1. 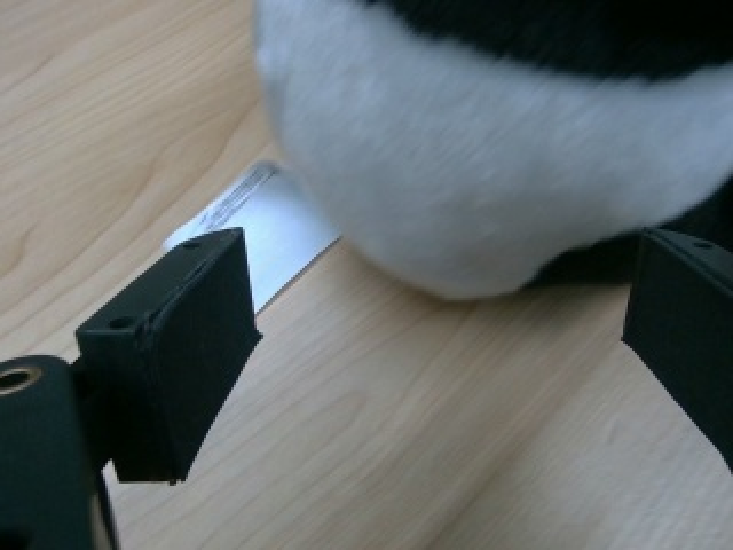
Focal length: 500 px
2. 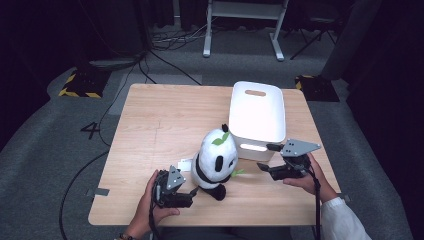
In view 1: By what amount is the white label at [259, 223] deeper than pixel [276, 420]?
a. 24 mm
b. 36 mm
b.
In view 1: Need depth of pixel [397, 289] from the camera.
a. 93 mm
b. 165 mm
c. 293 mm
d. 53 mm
b.
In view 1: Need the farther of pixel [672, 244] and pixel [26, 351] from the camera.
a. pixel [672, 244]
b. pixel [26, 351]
b.
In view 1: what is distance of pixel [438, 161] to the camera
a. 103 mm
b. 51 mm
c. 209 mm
a.
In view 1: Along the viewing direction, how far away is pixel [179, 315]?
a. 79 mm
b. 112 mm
a.
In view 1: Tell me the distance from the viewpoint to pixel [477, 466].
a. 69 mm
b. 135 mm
b.
